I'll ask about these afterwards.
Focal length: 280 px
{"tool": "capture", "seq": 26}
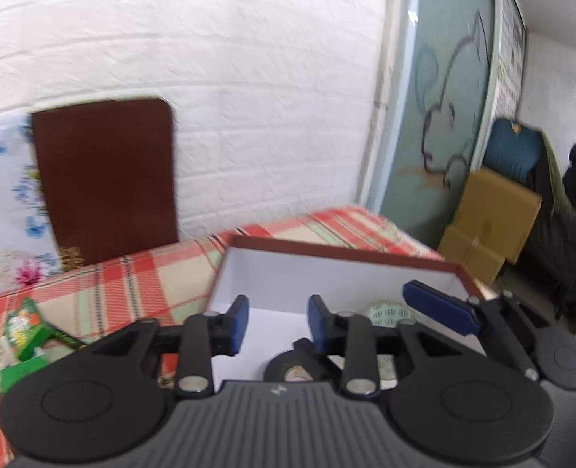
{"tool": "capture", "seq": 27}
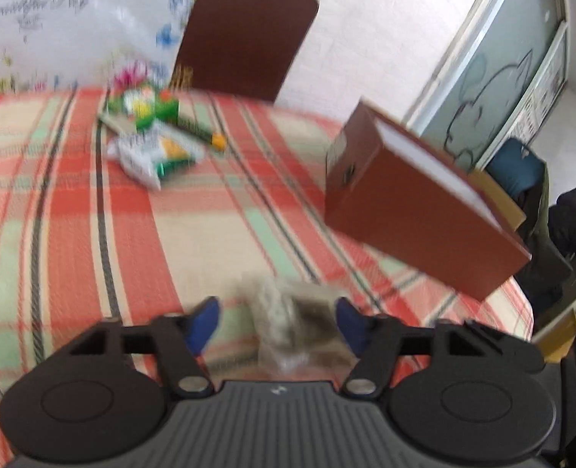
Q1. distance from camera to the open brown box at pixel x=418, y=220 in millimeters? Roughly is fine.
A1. About 248 mm.

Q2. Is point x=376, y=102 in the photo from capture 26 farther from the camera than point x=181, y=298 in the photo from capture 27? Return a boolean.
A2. True

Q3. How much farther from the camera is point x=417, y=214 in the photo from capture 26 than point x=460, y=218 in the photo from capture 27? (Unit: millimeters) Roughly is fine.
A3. 698 mm.

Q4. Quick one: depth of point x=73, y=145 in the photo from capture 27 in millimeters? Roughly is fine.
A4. About 187 mm.

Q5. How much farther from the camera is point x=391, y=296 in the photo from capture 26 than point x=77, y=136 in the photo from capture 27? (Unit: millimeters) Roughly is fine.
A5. 103 mm.

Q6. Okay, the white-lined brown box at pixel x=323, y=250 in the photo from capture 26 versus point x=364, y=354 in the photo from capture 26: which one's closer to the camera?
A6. Point x=364, y=354 in the photo from capture 26.

